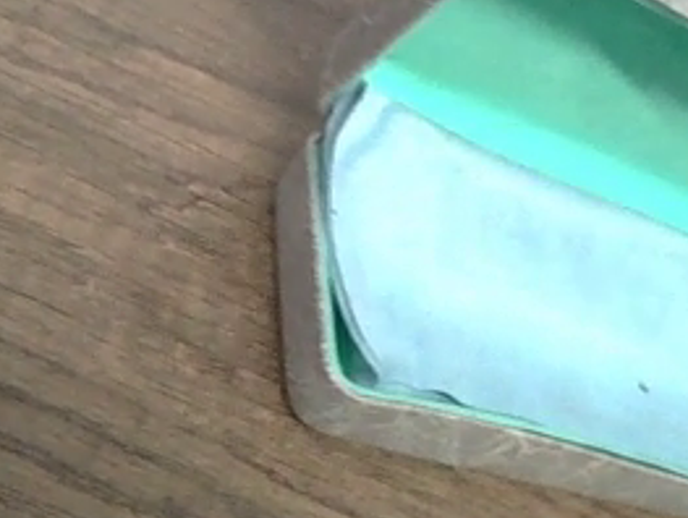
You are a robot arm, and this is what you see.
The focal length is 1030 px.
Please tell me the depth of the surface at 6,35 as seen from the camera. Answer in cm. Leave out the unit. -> 21
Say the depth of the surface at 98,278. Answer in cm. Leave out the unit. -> 19
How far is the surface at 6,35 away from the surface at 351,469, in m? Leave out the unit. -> 0.11
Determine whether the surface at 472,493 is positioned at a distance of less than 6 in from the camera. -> no
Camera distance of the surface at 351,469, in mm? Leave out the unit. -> 201
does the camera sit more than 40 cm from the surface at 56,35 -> no
